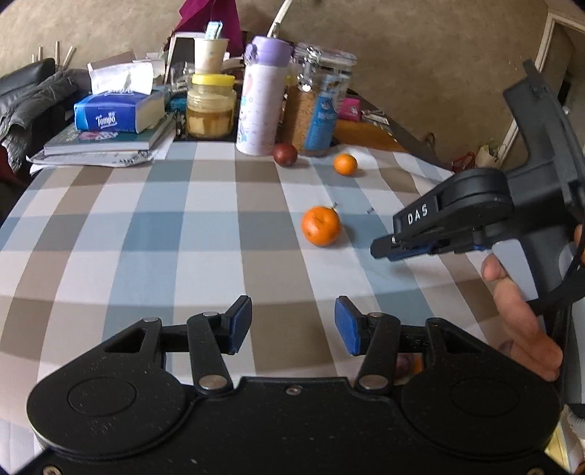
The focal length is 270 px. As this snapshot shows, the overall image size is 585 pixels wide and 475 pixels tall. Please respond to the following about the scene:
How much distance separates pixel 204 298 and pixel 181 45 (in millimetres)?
746

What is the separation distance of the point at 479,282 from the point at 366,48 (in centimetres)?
150.1

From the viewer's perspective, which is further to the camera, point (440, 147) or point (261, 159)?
point (440, 147)

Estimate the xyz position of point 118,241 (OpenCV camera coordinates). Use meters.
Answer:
(-0.185, 0.003, 0.244)

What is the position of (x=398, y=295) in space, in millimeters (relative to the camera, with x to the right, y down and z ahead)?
(109, 60, 268)

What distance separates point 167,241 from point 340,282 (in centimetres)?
18.2

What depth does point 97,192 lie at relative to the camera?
0.290 meters

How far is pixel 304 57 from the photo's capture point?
33.9 cm

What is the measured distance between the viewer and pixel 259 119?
1.252 ft

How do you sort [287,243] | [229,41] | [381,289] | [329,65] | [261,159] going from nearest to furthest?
1. [381,289]
2. [287,243]
3. [329,65]
4. [261,159]
5. [229,41]

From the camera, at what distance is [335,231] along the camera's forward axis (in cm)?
28.4

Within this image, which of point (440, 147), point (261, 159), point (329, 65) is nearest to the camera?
point (329, 65)

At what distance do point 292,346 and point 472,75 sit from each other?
2167mm

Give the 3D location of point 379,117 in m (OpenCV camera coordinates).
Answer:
(0.270, -0.386, 0.783)

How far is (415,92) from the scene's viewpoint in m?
1.485

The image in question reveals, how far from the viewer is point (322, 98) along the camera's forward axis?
14.84 inches

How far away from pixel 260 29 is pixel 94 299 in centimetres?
145.7

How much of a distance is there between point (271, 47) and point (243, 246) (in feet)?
0.900

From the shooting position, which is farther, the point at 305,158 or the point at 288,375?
the point at 305,158

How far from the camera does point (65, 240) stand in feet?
0.737

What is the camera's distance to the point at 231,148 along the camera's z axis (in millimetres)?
427

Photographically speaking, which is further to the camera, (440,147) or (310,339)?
(440,147)

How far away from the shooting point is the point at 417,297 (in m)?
0.269
